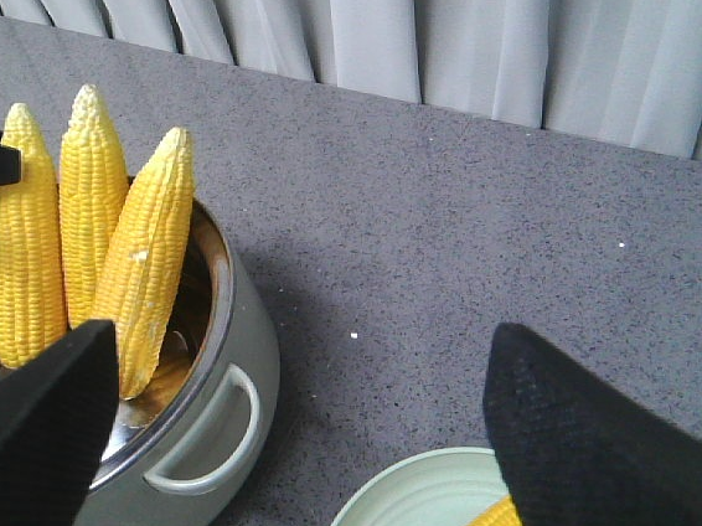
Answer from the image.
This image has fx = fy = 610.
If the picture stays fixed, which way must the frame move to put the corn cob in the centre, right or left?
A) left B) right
A)
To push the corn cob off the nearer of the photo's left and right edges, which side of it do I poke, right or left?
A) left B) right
B)
